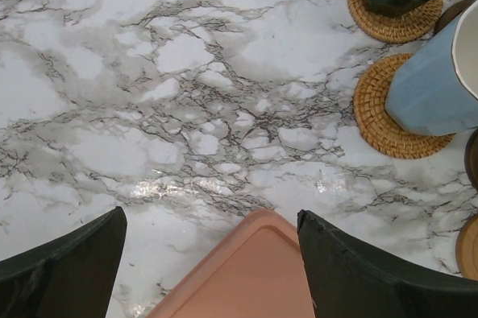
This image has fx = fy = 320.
For the fingers to line up with the bare woven coaster at (465, 243), the hand should shift 23.7 cm right.
The gripper's remaining advance to be level with the bare woven coaster at (465, 243) is 6.2 cm.
The lateral move that lines the hand up with the light blue cup at (434, 90) is 15.6 cm right.
